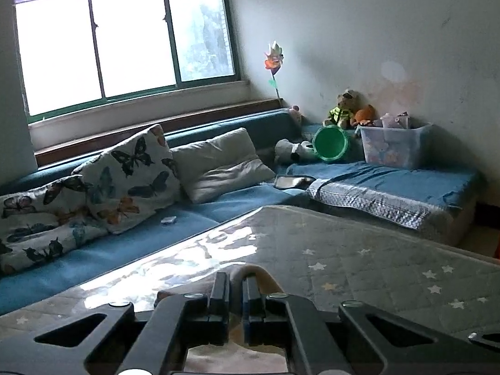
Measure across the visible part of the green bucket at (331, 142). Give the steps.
Real size ≈ 26.3 cm
Edge pixels: (314, 151), (347, 135)
Apparent size = √((347 − 314)² + (151 − 135)²) = 37 px
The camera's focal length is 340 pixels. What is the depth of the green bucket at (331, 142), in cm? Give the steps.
Distance = focal length × real size / apparent size = 340 × 26.3 / 37 = 241.7 cm
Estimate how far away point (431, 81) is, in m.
1.818
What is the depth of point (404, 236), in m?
0.580
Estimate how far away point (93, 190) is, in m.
1.826
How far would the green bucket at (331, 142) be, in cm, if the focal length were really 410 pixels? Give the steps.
Distance = focal length × real size / apparent size = 410 × 26.3 / 37 = 291.4 cm
